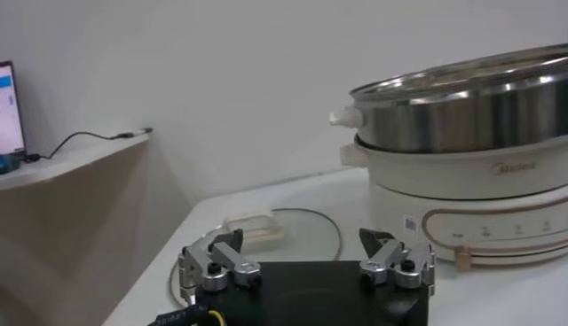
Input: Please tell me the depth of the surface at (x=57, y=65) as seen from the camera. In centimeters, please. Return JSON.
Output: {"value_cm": 72.7}
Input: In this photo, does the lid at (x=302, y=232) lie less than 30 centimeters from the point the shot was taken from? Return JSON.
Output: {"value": false}
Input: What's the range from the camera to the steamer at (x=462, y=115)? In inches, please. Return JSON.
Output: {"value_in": 11.1}
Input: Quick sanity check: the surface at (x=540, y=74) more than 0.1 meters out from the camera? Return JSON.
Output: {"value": true}
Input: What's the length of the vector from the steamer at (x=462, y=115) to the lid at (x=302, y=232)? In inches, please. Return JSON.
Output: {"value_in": 12.7}
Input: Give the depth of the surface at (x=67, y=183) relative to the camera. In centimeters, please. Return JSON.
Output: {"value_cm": 82.2}
